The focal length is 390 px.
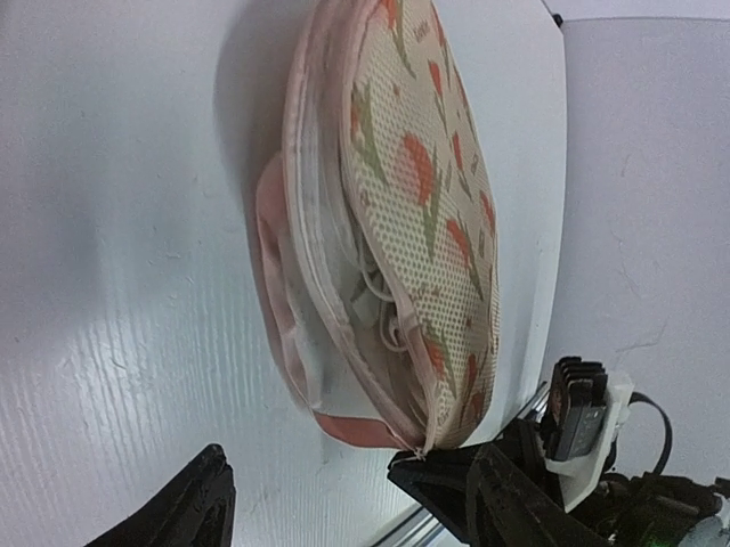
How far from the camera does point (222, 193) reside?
16.9 centimetres

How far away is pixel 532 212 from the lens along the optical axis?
1.593 feet

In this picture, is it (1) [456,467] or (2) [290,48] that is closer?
(2) [290,48]

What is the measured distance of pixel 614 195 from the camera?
596mm

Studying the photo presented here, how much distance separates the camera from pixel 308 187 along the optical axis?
0.476 ft

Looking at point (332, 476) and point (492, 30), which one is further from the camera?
point (492, 30)

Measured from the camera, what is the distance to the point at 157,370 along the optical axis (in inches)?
6.15

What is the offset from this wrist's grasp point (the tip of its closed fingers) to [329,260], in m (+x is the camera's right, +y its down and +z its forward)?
(-0.010, -0.056, 0.063)

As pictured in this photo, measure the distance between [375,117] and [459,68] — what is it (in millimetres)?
213

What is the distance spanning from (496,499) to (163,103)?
0.588 ft

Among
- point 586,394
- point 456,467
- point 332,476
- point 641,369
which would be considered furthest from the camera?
point 641,369

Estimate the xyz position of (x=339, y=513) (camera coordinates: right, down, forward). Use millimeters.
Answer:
(-13, 198, 272)

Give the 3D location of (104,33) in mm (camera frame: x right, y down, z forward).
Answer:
(-100, -94, 114)

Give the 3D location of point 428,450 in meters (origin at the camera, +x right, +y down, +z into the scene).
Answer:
(0.042, 0.105, 0.205)

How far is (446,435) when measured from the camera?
0.675 ft

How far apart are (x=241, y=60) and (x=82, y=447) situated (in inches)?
7.55

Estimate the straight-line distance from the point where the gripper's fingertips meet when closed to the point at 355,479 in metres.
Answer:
0.219

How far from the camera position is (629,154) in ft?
1.867

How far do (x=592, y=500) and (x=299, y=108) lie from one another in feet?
0.906

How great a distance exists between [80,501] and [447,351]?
197 millimetres

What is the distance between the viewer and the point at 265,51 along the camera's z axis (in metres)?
0.171

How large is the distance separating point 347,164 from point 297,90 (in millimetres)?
35

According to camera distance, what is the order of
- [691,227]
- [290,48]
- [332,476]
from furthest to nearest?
[691,227]
[332,476]
[290,48]

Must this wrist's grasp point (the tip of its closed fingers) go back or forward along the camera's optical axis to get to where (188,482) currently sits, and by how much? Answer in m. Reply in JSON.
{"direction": "back", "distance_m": 0.023}

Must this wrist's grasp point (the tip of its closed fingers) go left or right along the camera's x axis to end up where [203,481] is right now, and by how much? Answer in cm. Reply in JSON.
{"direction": "left", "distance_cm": 3.3}

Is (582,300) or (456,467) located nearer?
(456,467)

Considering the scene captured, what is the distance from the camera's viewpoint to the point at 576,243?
65.0 centimetres
